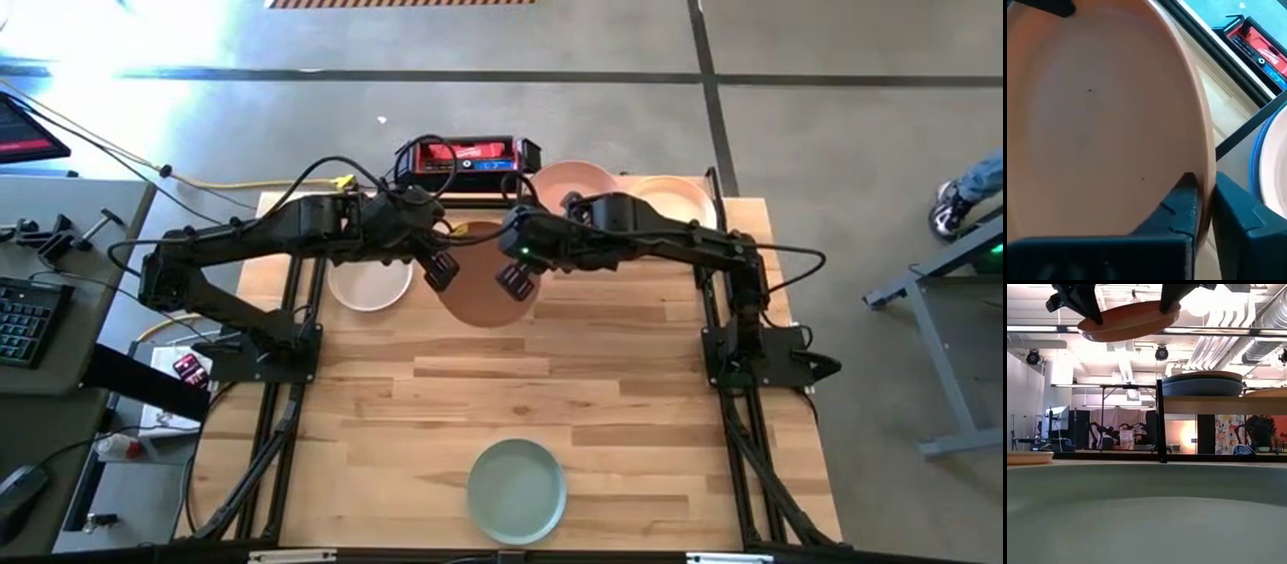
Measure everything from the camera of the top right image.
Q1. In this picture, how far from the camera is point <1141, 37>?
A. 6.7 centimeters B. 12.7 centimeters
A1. B

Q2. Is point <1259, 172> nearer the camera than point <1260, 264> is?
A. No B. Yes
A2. A

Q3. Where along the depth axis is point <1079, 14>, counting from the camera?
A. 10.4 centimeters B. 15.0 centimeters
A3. B

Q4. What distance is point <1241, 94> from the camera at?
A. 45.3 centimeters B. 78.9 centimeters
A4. A

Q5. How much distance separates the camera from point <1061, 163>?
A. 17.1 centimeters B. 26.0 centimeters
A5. A

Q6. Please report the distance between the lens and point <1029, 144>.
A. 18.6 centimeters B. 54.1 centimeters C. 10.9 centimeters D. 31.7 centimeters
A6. A

